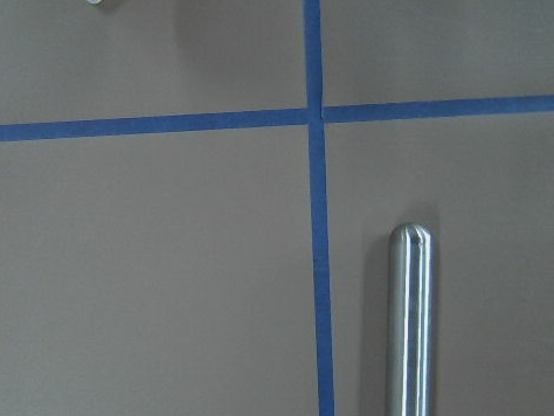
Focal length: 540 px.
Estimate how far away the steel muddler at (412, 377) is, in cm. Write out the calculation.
Actual size ≈ 2.9 cm
Opposite edges: (386, 377), (432, 378)
Size in the image = √((432 − 386)² + (378 − 377)²) = 46 px
Depth = focal length × actual size / size in the image = 540 × 2.9 / 46 = 34.0 cm
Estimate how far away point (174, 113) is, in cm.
32.9
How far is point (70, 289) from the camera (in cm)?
33.9
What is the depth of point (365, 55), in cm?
32.6
